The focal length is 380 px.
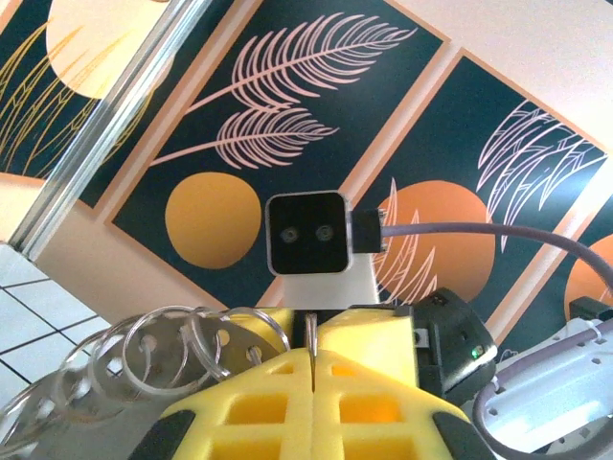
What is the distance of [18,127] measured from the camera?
1.789ft

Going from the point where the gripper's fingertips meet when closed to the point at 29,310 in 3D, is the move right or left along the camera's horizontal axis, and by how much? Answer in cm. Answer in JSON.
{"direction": "left", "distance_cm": 38.1}

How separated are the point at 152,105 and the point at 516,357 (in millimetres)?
679

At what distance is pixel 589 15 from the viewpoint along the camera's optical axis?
2.127 feet

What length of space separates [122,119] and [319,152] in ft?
1.185

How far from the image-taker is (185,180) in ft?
2.265

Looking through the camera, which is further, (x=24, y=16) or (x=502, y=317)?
(x=502, y=317)

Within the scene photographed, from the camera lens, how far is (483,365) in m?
0.241

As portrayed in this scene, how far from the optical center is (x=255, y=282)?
27.08 inches

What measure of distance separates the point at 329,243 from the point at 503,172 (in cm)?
58.9

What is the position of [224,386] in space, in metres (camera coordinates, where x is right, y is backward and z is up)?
(-0.015, -0.073, -0.030)

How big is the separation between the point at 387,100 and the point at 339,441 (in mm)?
682

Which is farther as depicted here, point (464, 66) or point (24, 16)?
point (464, 66)

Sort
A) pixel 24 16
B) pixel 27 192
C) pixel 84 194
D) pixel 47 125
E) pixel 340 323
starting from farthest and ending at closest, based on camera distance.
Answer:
1. pixel 84 194
2. pixel 27 192
3. pixel 47 125
4. pixel 24 16
5. pixel 340 323

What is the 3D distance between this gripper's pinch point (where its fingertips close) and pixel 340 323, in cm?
1.9

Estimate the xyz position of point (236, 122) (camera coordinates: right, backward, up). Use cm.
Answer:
(-12.4, -68.3, 19.9)

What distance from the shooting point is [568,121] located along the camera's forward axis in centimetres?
65.3

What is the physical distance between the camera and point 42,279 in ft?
1.968

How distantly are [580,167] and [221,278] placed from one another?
66.4cm

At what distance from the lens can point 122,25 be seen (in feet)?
1.942

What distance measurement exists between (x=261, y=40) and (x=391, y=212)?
0.386 m

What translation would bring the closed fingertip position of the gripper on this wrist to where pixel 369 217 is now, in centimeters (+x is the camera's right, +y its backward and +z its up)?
(3.2, -10.2, 4.2)

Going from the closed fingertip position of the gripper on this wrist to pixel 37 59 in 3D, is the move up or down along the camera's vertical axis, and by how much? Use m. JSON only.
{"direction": "up", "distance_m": 0.266}

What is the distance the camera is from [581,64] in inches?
25.59

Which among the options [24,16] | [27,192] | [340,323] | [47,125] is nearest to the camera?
[340,323]

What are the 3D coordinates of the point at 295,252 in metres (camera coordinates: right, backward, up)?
(-0.005, -0.192, -0.010)
